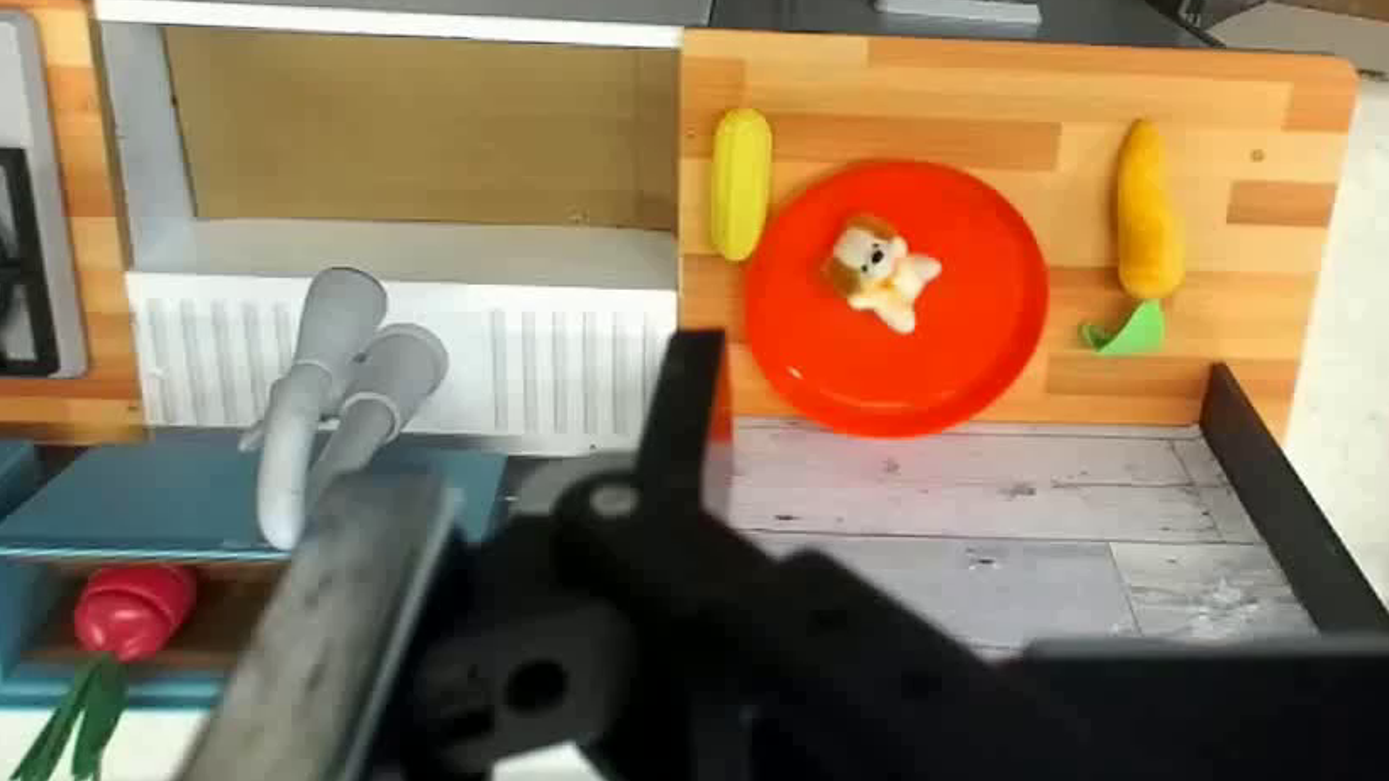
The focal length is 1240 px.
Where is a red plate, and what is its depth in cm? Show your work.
Location: (962, 358)
Endpoints: (742, 299), (1049, 299)
Size in the image = 1049 − 742 = 307 px
Real size ≈ 17.6 cm
Depth = focal length × real size / size in the image = 1240 × 17.6 / 307 = 71.1 cm
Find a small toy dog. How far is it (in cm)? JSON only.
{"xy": [881, 271], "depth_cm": 68.7}
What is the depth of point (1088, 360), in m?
0.76
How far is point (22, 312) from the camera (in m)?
0.73
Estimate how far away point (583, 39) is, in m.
0.72
